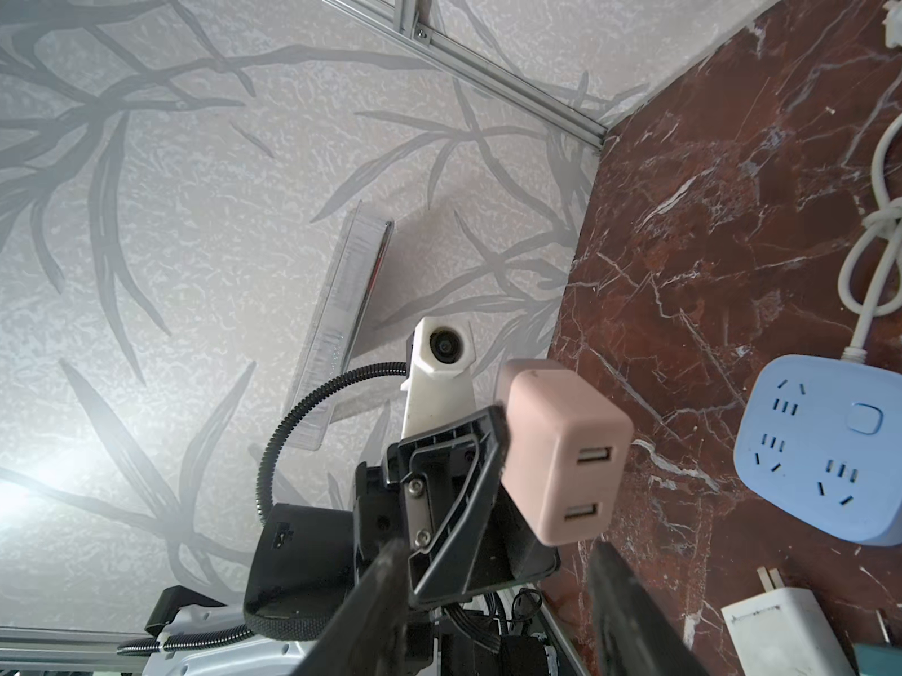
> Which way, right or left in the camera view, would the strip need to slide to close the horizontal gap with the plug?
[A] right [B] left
[B]
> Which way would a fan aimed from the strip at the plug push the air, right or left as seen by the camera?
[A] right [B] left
[B]
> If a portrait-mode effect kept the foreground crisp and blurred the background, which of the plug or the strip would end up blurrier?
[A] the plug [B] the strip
[B]
